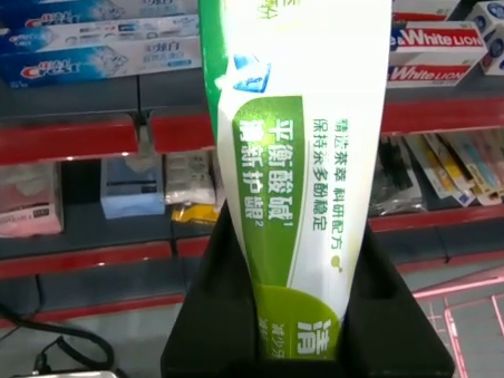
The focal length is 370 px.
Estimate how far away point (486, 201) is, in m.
0.839
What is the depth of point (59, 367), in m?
1.059
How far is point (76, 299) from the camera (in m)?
1.060
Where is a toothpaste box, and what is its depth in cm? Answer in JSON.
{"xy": [438, 49], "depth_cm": 36.0}
